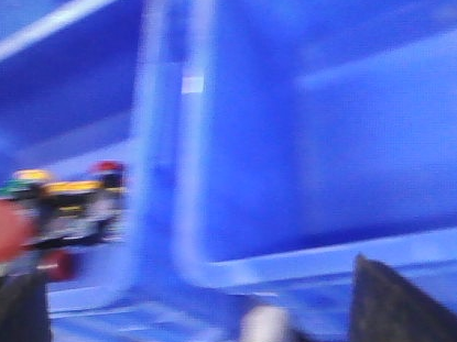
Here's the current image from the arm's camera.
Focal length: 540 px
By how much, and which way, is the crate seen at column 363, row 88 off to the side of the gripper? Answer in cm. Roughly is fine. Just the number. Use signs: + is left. -16
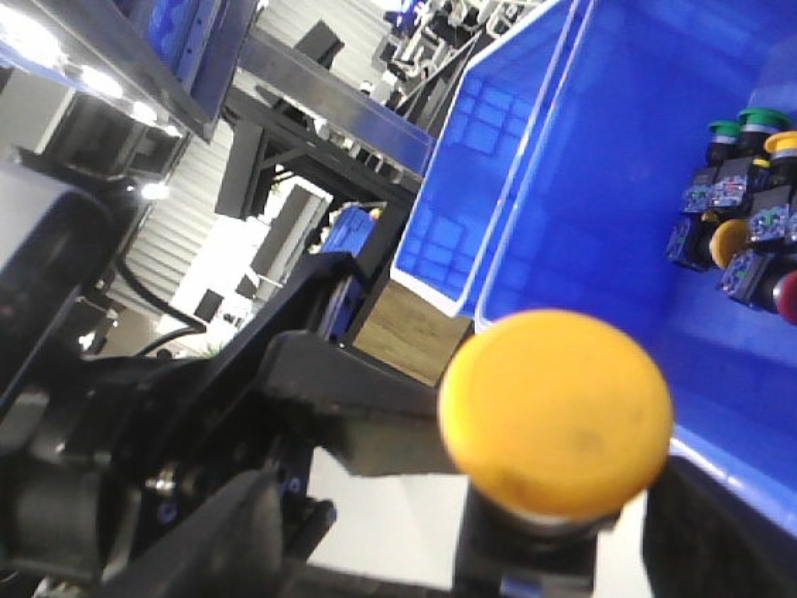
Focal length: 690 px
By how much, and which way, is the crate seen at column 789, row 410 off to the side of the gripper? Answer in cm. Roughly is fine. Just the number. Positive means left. -21
